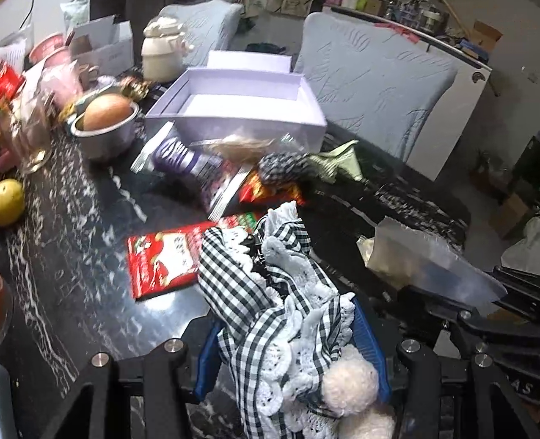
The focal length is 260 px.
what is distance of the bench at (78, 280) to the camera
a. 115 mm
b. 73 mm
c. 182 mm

c

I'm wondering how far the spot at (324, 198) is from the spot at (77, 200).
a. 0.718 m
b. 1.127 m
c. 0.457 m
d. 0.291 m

d

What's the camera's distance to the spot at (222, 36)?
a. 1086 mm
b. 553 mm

b

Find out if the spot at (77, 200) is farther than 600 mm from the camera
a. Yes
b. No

b

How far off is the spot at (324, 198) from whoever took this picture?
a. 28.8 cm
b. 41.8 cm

a

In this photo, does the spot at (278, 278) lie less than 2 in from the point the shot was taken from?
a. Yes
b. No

b

